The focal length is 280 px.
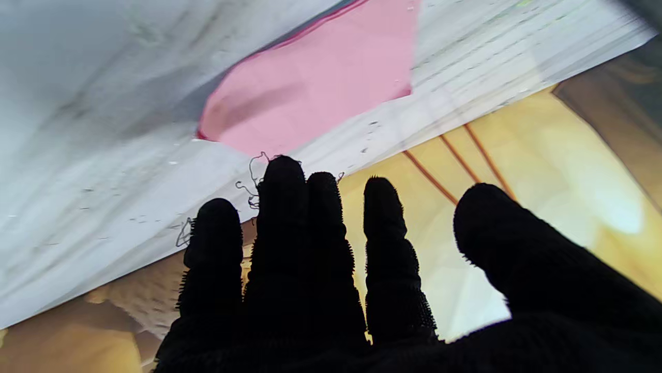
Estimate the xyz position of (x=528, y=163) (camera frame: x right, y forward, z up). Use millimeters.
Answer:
(396, 558, 45)

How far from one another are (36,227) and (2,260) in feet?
0.217

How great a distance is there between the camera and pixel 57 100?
125mm

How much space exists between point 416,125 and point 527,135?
1.062ft

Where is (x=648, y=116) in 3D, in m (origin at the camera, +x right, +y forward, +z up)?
(0.713, 0.616, 0.155)

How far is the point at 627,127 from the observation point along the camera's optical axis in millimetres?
602

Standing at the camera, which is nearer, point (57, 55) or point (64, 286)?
point (57, 55)

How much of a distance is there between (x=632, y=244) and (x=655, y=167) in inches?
7.98

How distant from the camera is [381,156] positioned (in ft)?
1.666

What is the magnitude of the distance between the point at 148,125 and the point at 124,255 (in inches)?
11.27

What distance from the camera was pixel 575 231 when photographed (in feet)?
1.650

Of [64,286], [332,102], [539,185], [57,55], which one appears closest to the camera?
[57,55]

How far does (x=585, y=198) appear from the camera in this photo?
1.745 feet

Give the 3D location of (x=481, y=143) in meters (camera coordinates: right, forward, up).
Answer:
(0.312, 0.577, 0.088)

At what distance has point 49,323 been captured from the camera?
43.0 cm

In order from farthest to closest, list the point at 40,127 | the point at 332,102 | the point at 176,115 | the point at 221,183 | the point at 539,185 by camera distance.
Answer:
the point at 539,185
the point at 221,183
the point at 332,102
the point at 176,115
the point at 40,127

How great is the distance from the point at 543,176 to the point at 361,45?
53.9 centimetres

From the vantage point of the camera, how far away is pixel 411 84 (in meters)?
0.279

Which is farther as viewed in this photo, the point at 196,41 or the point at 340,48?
the point at 340,48

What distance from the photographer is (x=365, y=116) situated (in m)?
0.303

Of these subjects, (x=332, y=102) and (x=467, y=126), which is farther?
(x=467, y=126)

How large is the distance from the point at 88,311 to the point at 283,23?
1.780 ft

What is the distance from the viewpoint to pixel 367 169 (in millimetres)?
544
